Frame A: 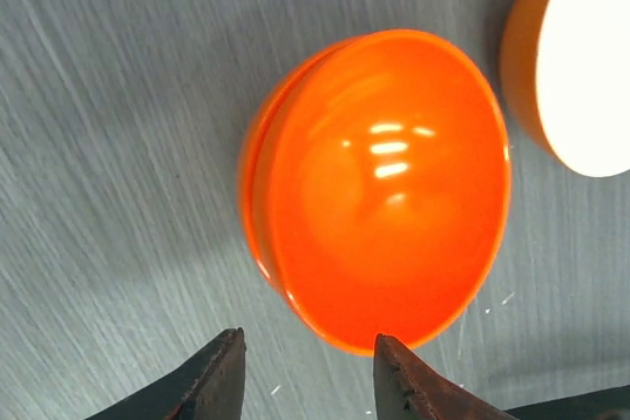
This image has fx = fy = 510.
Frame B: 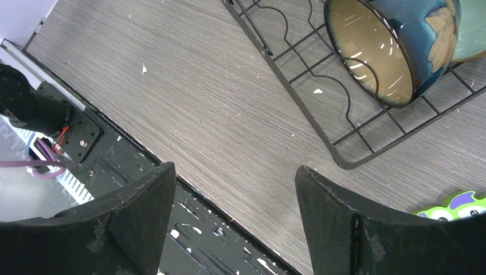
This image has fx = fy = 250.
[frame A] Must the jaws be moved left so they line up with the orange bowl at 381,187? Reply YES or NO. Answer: NO
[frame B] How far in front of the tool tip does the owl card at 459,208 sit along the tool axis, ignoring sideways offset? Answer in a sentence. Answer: Moving straight along its axis, the tool tip reaches the level of the owl card at 459,208 after 1.4cm.
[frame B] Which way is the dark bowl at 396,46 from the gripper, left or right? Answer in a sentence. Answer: The side of the gripper that the dark bowl at 396,46 is on is the right.
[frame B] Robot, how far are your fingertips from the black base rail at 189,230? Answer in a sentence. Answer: From the end effector fingertips to the black base rail at 189,230 it is 21.2cm.
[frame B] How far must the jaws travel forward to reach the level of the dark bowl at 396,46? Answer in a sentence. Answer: The forward offset of the dark bowl at 396,46 from the gripper's fingertips along the approach axis is 8.3cm.
